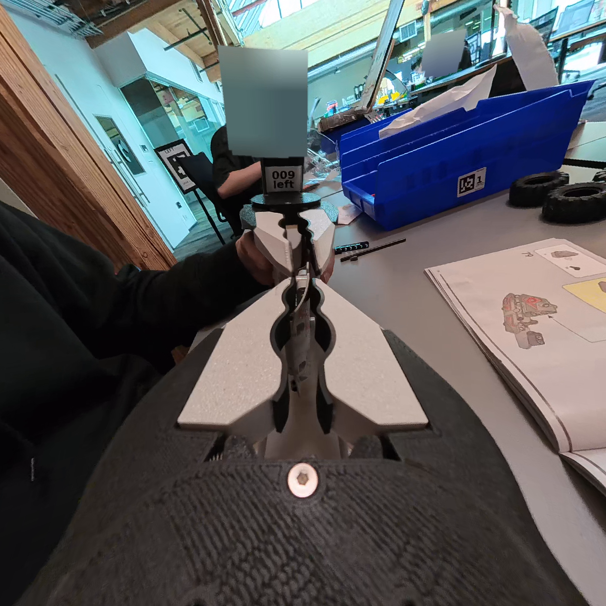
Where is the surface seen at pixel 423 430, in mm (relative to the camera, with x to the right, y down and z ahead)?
(30, 31, 63)

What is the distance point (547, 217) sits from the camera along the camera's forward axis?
289mm

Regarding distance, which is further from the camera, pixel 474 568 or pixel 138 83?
pixel 138 83

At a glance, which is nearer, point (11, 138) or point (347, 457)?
point (347, 457)

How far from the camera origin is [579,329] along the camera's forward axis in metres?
0.170

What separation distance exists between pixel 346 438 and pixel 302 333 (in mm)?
74

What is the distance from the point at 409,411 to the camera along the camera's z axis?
0.218 feet

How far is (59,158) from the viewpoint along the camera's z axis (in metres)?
0.596

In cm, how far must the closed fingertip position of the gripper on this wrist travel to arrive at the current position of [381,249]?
24.9

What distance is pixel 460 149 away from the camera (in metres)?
0.340

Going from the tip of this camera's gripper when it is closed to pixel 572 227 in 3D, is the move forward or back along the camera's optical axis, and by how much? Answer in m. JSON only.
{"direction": "forward", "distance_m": 0.113}

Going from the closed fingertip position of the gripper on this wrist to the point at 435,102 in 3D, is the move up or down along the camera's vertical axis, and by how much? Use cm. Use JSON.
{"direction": "up", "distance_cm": 36.7}

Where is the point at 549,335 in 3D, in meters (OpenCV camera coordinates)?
(0.168, 0.022, 0.173)

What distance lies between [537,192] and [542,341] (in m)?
0.247

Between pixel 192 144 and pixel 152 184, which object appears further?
pixel 192 144

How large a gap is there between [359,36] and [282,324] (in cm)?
686.2

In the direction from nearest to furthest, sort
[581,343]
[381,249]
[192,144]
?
[581,343], [381,249], [192,144]

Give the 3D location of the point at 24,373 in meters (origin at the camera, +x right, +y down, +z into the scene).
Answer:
(-0.219, 0.056, 0.200)

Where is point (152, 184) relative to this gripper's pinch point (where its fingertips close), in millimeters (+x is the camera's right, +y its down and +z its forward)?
(-2413, -1886, 3935)

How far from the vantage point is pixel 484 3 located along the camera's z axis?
4.016 meters

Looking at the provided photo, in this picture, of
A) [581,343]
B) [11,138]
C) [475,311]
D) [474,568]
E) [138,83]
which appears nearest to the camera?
[474,568]

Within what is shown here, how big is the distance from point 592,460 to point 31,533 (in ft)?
1.040

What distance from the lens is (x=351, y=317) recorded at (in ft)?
0.330

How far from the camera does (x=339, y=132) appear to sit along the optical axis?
4.485 ft

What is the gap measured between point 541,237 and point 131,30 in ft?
19.409

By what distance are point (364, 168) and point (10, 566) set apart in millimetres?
642

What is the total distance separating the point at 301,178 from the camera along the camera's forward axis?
27.7cm
